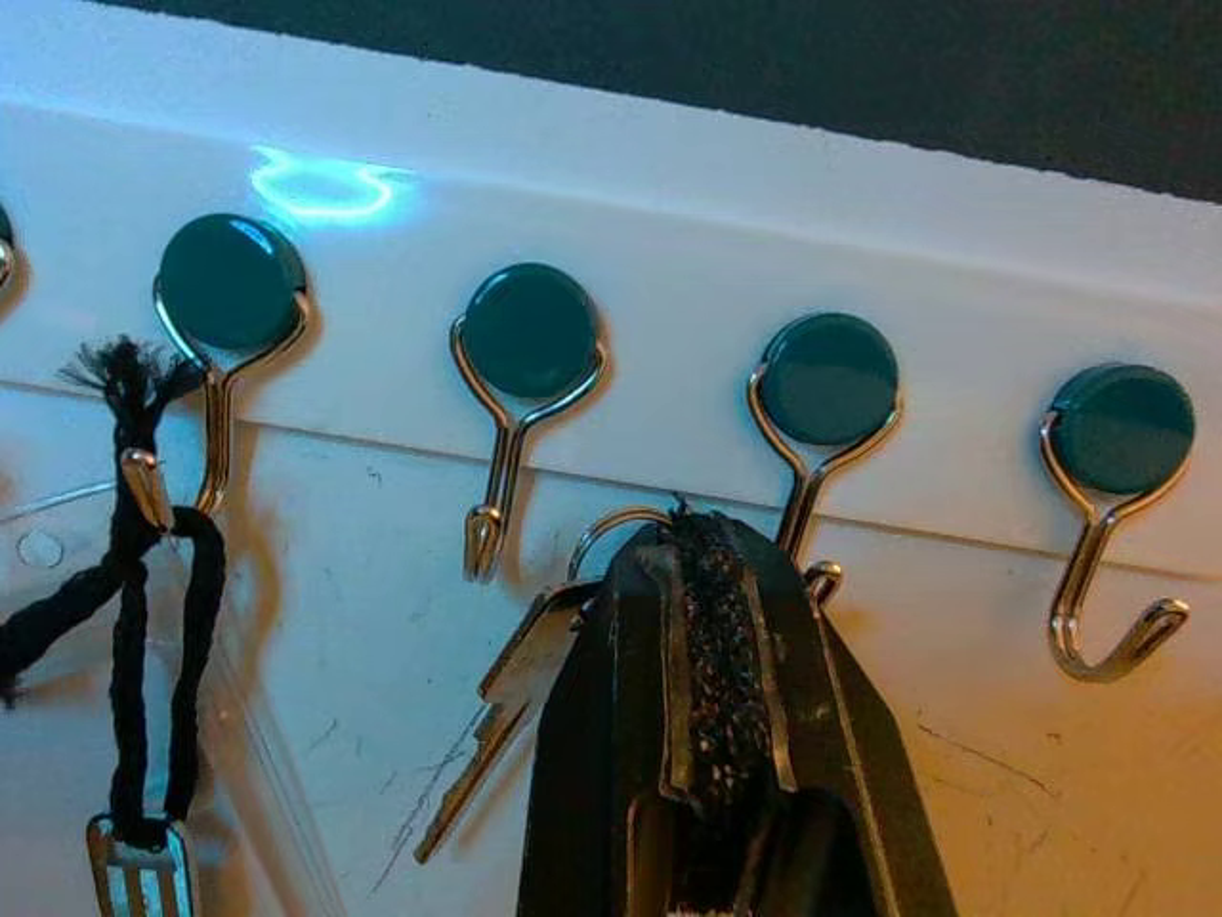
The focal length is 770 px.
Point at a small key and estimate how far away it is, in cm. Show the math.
Location: (520, 679)
Endpoints: (416, 860), (574, 583)
Span in the image = sqrt((574 - 416)^2 + (860 - 583)^2) = 319 px
Real span ≈ 4.9 cm
Distance from the camera = focal length * real span / span in the image = 770 * 4.9 / 319 = 11.8 cm
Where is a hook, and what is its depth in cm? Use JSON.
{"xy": [1138, 402], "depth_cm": 10.6}
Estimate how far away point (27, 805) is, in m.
0.110
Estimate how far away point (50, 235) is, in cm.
10.8
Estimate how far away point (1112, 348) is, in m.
0.107
